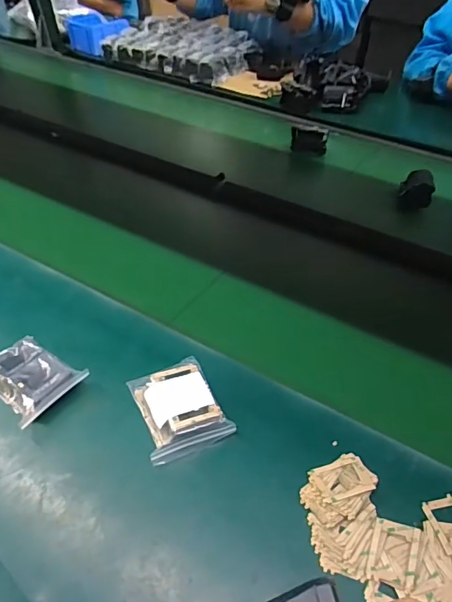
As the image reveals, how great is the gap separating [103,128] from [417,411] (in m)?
1.193

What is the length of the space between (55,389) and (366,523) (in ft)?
1.169

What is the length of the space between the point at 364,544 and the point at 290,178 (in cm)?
78.9

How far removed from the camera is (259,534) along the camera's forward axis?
39.6 centimetres

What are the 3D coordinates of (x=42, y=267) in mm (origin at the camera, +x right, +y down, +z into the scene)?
(-259, -39, 680)

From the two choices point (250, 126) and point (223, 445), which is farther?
point (250, 126)

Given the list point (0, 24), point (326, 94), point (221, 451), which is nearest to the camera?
point (221, 451)

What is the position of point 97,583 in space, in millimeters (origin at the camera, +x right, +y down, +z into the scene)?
(-114, 249, 370)

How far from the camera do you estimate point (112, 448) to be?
47.1cm

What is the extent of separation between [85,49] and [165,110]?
27.2 centimetres

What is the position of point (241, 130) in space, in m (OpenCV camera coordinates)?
(0.042, -0.393, 1.179)

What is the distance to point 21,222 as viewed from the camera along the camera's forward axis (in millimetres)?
776

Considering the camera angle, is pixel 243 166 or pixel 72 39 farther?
pixel 72 39

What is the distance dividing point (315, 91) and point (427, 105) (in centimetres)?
26.6

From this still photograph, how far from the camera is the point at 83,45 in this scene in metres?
1.345

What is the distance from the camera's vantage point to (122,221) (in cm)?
142.4

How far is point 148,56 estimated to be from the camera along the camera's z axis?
4.087ft

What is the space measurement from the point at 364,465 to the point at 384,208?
573 mm

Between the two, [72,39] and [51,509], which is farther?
[72,39]

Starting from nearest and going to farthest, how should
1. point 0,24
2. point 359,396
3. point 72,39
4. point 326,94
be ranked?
point 359,396 < point 326,94 < point 72,39 < point 0,24

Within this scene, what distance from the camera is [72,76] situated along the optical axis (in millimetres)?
1385

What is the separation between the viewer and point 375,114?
3.715 ft

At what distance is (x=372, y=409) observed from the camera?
1.923 feet
